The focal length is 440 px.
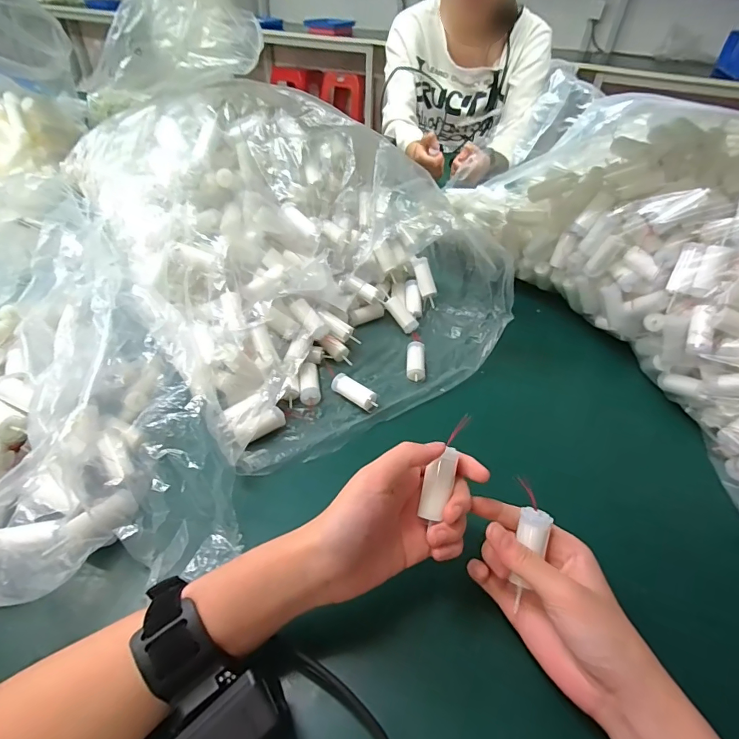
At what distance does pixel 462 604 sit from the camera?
1.040ft

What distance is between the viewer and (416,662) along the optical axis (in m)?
0.298

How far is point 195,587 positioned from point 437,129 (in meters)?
1.251

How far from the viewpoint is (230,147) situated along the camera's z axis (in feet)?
1.634

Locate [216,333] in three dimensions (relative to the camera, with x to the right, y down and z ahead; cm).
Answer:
(-15.7, -3.7, 45.1)

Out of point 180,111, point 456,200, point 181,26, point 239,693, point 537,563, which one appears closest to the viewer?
point 239,693

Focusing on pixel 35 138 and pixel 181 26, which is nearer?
pixel 35 138

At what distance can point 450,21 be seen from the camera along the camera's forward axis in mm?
1040

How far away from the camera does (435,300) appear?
0.577 metres

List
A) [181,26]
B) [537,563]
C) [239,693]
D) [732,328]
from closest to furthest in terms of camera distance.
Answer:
[239,693] → [537,563] → [732,328] → [181,26]

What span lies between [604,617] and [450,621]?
104 millimetres

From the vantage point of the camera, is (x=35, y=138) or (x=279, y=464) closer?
(x=279, y=464)

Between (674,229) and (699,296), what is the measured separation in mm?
80

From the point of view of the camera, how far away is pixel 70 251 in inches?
16.44

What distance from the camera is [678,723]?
0.748 feet

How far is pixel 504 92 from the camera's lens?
1110 mm

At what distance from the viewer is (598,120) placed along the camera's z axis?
0.578 metres

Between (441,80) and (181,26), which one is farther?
(441,80)

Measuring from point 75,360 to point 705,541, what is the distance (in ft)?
1.810

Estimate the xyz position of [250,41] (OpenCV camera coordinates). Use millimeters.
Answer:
(-244, -675, 903)

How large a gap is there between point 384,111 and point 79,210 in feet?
2.942

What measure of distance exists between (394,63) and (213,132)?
83.0 centimetres

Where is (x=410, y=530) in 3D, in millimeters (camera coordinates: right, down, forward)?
(28, 109, 296)
